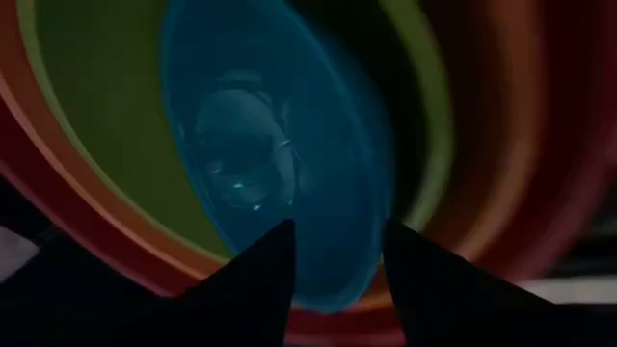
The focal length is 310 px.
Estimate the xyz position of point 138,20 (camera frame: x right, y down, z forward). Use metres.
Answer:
(-0.074, -0.067, 0.134)

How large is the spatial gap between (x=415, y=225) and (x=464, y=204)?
0.021 m

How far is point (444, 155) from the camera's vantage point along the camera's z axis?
11.6 cm

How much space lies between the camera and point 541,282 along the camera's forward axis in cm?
22.1

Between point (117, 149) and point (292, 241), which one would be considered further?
point (117, 149)

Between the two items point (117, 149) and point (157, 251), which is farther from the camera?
point (157, 251)

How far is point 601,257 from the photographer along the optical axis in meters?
0.190

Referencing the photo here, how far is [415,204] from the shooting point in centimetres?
12.8

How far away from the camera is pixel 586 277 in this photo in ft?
0.669

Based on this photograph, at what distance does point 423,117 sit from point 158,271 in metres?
0.181

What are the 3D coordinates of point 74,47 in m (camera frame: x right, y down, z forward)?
(-0.103, -0.056, 0.136)

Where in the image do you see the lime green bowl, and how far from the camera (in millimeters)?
[106, 135], 161 millimeters

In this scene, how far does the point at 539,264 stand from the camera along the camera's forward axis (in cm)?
11.6

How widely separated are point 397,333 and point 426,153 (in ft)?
0.340

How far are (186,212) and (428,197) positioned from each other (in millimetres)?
138

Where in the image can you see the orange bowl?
(501, 145)

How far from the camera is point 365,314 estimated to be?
176 millimetres

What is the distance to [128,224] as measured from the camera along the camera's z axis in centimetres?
18.9
